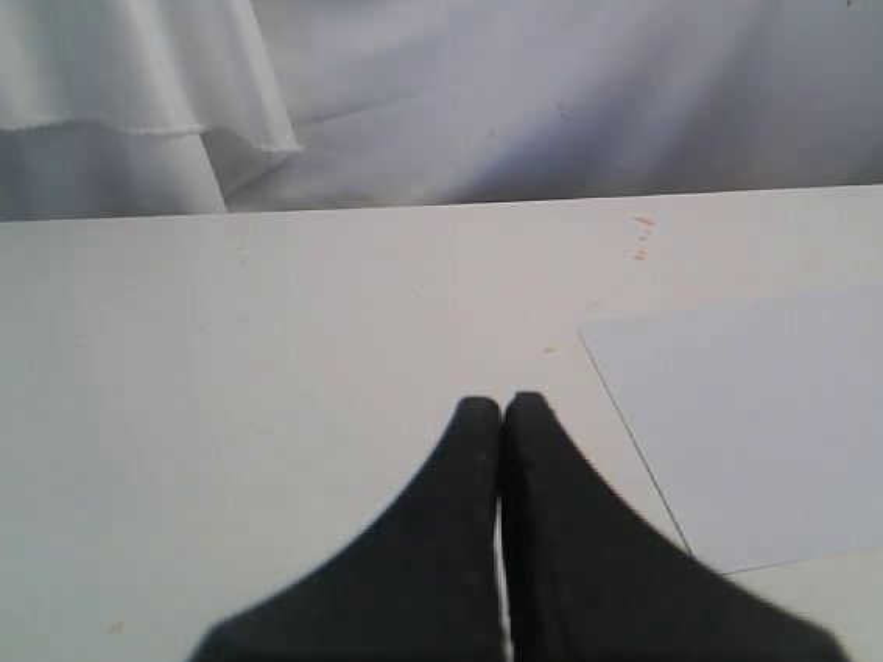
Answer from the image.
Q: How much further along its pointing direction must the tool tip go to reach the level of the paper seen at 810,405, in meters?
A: Approximately 0.282 m.
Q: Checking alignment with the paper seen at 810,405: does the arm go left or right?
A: Right.
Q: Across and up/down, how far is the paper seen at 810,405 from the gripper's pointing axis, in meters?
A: Right by 0.176 m; down by 0.150 m.
